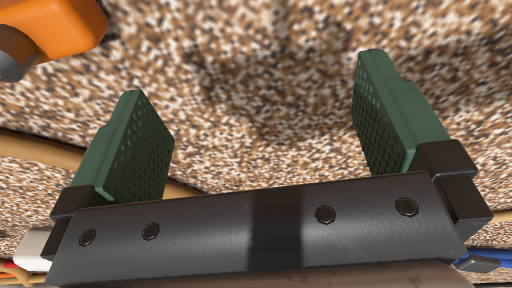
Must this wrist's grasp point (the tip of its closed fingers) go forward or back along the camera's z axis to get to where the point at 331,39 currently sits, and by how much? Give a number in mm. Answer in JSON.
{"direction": "forward", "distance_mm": 70}

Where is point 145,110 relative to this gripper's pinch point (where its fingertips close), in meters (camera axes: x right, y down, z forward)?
(-0.048, 0.005, -0.008)

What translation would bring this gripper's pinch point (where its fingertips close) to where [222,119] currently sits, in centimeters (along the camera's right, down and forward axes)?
(-3.1, -0.4, 13.4)

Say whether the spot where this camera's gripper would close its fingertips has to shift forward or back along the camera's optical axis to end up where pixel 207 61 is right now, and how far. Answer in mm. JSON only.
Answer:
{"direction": "forward", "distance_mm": 83}

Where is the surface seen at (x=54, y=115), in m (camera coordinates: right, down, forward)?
(-0.191, -0.027, 0.255)

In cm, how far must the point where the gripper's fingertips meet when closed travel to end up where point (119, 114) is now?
5.8

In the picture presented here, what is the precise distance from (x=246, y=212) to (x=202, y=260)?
15 mm

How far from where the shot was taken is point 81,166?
0.10 metres

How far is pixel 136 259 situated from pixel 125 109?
7.0 centimetres

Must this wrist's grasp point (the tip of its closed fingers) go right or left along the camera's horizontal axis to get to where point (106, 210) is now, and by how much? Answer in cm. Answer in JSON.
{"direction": "left", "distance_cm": 4.0}

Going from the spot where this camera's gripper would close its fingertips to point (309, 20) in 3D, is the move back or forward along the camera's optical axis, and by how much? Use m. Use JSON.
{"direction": "forward", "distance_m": 0.059}

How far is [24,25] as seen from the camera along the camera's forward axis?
0.15 m

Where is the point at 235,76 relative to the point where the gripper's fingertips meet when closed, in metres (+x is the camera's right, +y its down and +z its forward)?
(-0.015, -0.036, 0.094)

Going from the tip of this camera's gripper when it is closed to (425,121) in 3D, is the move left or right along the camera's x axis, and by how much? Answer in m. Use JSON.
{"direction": "right", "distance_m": 0.053}

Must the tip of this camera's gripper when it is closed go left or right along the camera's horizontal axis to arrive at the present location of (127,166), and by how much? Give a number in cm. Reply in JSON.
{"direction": "left", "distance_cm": 4.8}

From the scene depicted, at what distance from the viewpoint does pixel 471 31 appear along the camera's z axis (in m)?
0.20

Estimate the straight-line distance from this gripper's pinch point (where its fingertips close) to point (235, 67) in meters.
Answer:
0.10

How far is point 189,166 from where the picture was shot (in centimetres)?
32.5

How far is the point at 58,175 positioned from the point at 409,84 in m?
0.39

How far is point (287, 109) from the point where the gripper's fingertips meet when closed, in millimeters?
130
